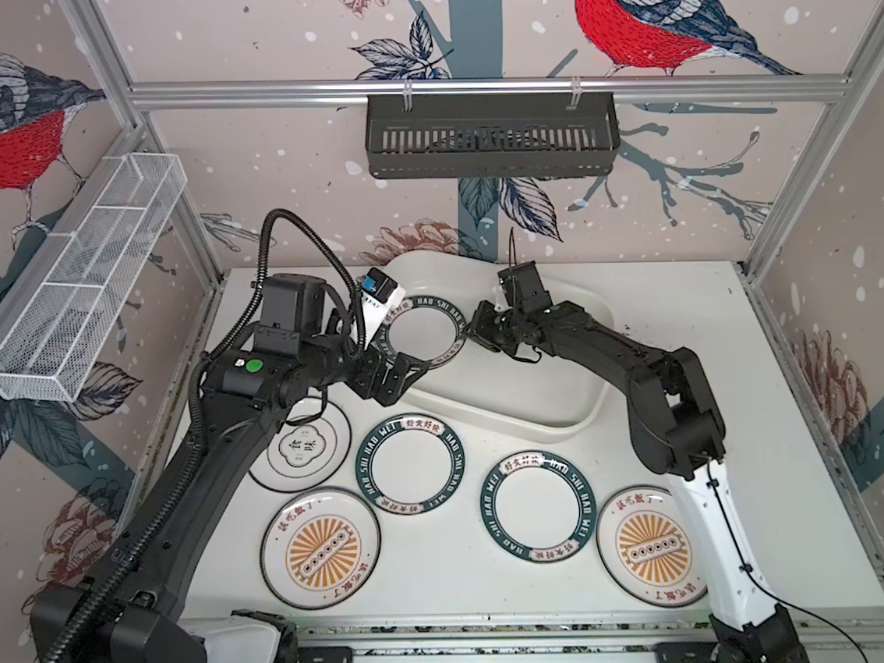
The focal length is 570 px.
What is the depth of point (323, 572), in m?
0.835
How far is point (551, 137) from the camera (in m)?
1.080
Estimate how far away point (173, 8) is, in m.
0.858
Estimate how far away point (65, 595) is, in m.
0.397
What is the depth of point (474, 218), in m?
1.182
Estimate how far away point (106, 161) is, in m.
0.901
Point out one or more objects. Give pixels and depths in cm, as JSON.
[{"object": "black hanging wire basket", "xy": [470, 133], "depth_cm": 108.2}]
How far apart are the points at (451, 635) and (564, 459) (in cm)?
31.6
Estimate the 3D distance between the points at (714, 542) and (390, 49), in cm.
85.2
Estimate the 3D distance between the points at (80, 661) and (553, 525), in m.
0.628
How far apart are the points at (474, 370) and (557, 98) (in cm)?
48.7
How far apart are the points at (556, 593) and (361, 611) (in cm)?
28.1
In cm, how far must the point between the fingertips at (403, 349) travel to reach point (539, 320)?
20.9
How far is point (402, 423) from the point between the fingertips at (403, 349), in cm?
25.3
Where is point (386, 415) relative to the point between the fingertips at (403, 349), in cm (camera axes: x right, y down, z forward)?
-5.1, 13.0, 23.0
